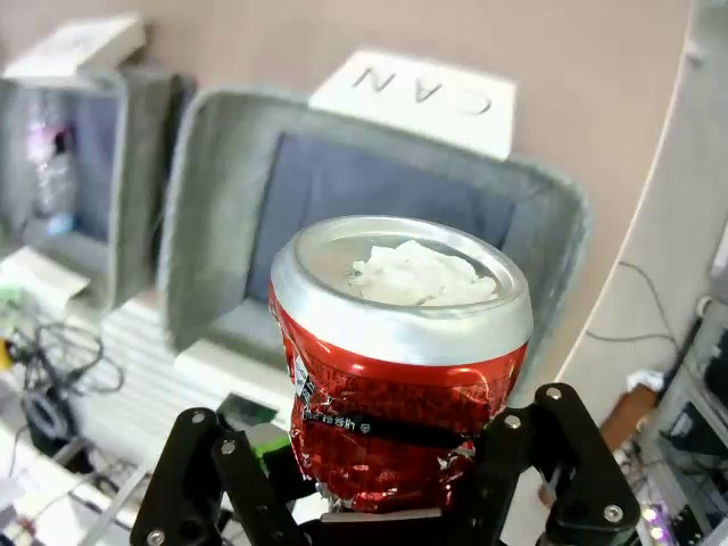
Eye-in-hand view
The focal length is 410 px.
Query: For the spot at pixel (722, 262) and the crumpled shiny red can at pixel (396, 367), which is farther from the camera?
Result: the spot at pixel (722, 262)
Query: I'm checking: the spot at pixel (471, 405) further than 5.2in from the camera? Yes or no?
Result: no
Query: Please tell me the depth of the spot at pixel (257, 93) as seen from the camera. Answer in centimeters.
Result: 25.0cm
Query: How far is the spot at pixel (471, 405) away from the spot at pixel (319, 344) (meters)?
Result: 0.040m
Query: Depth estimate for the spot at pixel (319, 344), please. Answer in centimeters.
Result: 9.6cm
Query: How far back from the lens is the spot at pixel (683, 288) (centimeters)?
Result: 112.7cm
